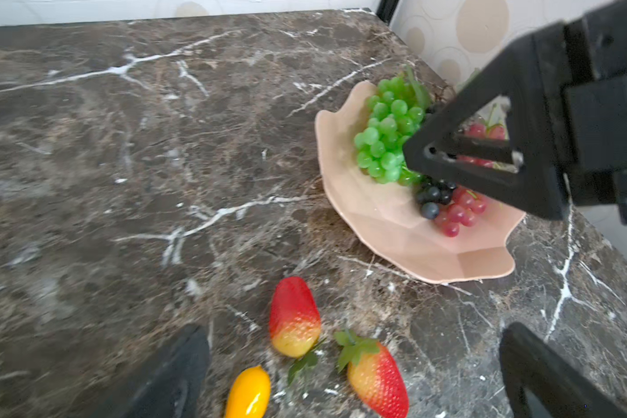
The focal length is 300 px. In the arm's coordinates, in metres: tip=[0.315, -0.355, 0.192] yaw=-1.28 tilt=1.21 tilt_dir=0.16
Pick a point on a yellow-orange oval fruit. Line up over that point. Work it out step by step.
Yellow-orange oval fruit: pixel (250, 390)
Where the gripper would land: (271, 408)
Gap right in the picture ≈ -0.019 m
Gap up in the picture ≈ 0.008 m
Picture right, in the arm's axes = (cos(yaw), sin(yaw)) = (cos(-1.28), sin(-1.28)) = (0.287, -0.958)
Picture up, in the arm's axes = (-sin(yaw), cos(yaw)) = (0.958, 0.287)
Move = gap right × picture right + gap up × picture up = -0.019 × (0.287, -0.958) + 0.008 × (0.958, 0.287) = (0.002, 0.020) m
Target = tip + move = (0.315, -0.355) + (0.002, 0.020) = (0.317, -0.335) m
Length of the move = √(0.002² + 0.020²) = 0.02010 m
Lined up before moving (within 0.02 m)? 0.02010 ≥ 0.02, so no
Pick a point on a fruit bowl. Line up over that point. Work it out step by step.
Fruit bowl: pixel (378, 209)
Where the gripper would land: (271, 408)
Gap right in the picture ≈ 0.093 m
Gap up in the picture ≈ 0.177 m
Picture right, in the arm's axes = (cos(yaw), sin(yaw)) = (cos(-1.28), sin(-1.28)) = (0.287, -0.958)
Picture up, in the arm's axes = (-sin(yaw), cos(yaw)) = (0.958, 0.287)
Move = gap right × picture right + gap up × picture up = 0.093 × (0.287, -0.958) + 0.177 × (0.958, 0.287) = (0.196, -0.038) m
Target = tip + move = (0.315, -0.355) + (0.196, -0.038) = (0.511, -0.393) m
Length of the move = √(0.196² + (-0.038)²) = 0.200 m
Lined up before moving (within 0.02 m)? 0.200 ≥ 0.02, so no
